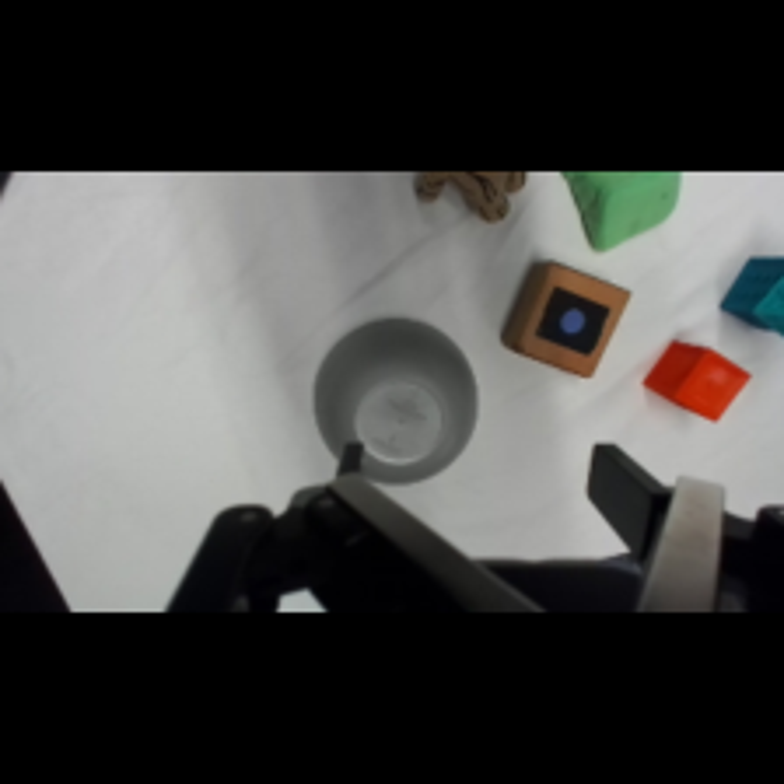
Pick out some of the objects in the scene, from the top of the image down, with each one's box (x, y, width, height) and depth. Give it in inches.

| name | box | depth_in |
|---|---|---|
| green block | [564, 172, 118, 80] | 15.0 |
| teal block | [721, 259, 63, 73] | 16.4 |
| brown wooden block | [504, 262, 126, 116] | 16.1 |
| gray metal bowl | [315, 318, 165, 165] | 15.1 |
| red block | [644, 343, 108, 77] | 16.5 |

